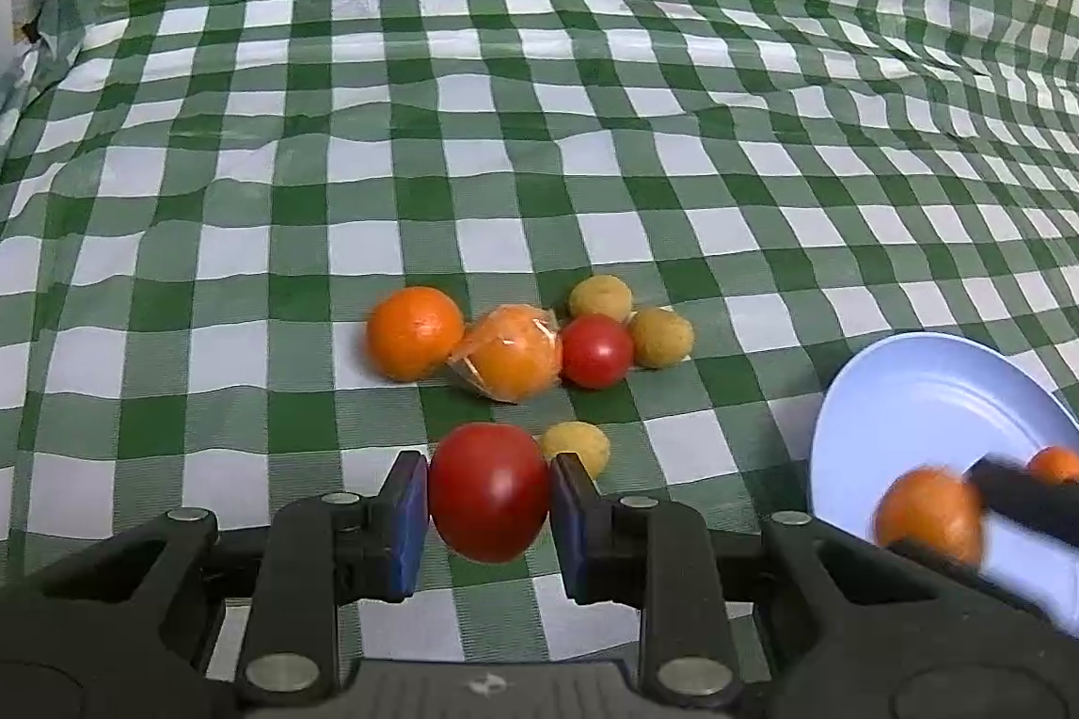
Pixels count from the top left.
<question>On the image's horizontal axis, does the red tomato at <488, 471> fall left or right of the blue plate at <916, 400>?</question>
<answer>left</answer>
<question>Is the red tomato at <488, 471> positioned on the right or on the left of the green checked cloth at <775, 0>, as seen in the image?</question>
<answer>left</answer>
<question>Is the orange at <415, 327> narrow enough to fit in the gripper, which opens to 20 millimeters? (Y/N)</question>
<answer>N</answer>
<question>Left or right: which way does the orange at <415, 327> travel to reach the blue plate at <916, 400> in this shot?</question>
<answer>right</answer>
<question>In the image, should the blue plate at <916, 400> move up or down to reach the green checked cloth at <775, 0>?</question>
<answer>up</answer>
